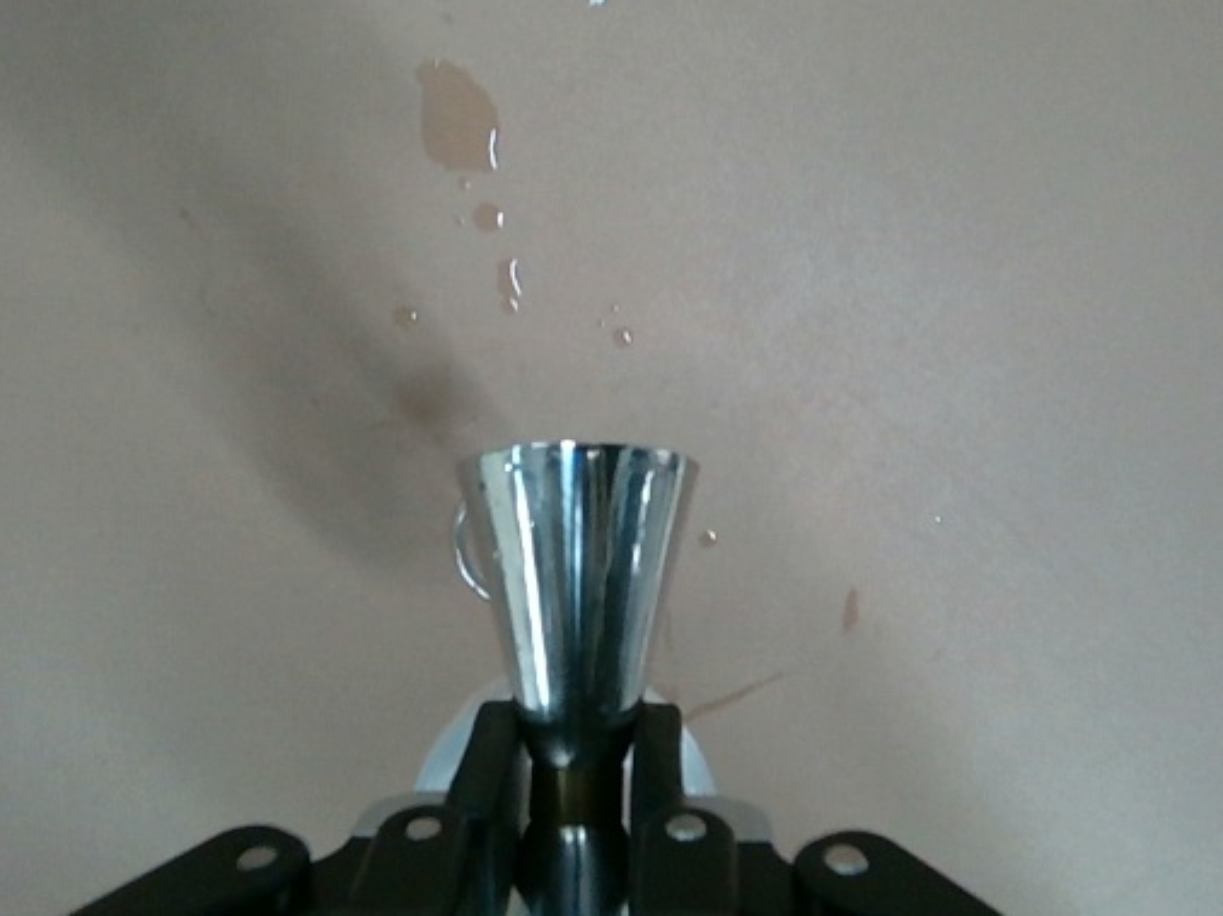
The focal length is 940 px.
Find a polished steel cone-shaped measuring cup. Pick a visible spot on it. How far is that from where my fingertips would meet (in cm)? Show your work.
Where the fingertips would meet: pixel (577, 797), depth ≈ 16.4 cm
Polished steel cone-shaped measuring cup: pixel (566, 523), depth ≈ 14.0 cm
Forward = object depth − fingertip depth = 14.0 − 16.4 = -2.4 cm
Right of the fingertips ≈ 0.0 cm
Down from the fingertips ≈ -5.0 cm
Total distance = √(forward² + right² + down²) = √((-2.4)² + 0.0² + (-5.0)²) = 5.5 cm
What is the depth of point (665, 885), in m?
0.104
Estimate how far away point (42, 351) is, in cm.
30.6
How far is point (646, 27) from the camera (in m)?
0.285
